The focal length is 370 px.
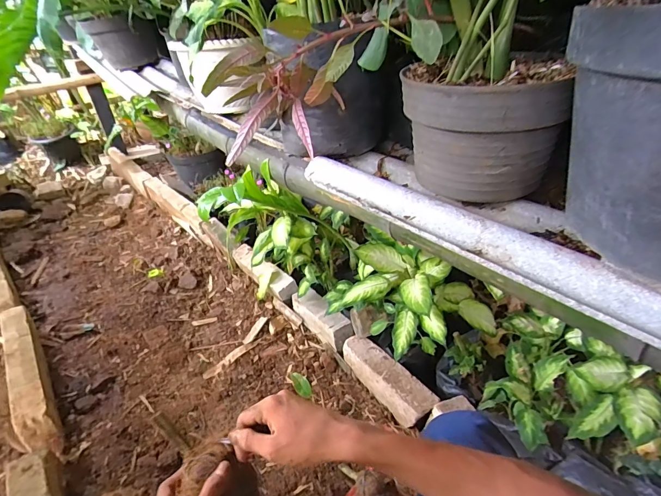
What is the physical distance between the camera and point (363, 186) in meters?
0.531

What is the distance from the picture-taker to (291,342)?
122.0cm

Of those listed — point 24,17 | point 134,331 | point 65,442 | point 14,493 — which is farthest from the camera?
point 134,331

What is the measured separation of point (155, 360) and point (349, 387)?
0.666 metres

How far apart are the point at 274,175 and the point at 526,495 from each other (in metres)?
0.707

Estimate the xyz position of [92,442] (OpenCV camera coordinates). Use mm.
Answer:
(-654, 535, 1011)

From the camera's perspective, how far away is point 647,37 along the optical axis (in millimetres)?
220

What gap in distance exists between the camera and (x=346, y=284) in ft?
3.704

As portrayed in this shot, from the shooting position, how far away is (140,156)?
250.8cm

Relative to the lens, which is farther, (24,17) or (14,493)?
(24,17)

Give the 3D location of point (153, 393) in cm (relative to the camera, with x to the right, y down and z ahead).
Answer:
(-55.2, 45.2, 114.4)

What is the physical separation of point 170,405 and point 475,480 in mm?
1010

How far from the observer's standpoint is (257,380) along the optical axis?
1149 mm

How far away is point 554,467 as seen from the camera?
789 millimetres

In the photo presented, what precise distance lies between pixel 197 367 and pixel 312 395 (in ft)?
1.332

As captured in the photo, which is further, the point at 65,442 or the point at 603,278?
the point at 65,442

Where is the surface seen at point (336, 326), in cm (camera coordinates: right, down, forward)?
(1.9, 24.0, 113.0)

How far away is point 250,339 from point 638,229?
116.2 centimetres

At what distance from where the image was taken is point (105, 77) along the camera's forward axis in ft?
5.480

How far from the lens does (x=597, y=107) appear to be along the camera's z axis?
27.6cm

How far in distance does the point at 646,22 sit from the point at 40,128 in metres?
2.878

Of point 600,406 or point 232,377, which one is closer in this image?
point 600,406

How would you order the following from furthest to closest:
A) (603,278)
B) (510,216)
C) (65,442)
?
(65,442), (510,216), (603,278)
